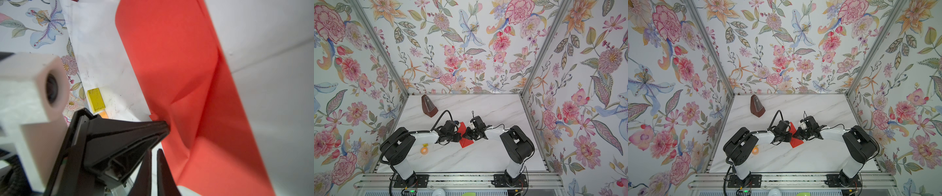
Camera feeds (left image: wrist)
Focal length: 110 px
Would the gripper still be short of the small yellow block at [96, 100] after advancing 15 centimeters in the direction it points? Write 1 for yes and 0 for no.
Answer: 1
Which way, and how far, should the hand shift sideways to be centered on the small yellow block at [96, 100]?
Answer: left 15.6 centimeters
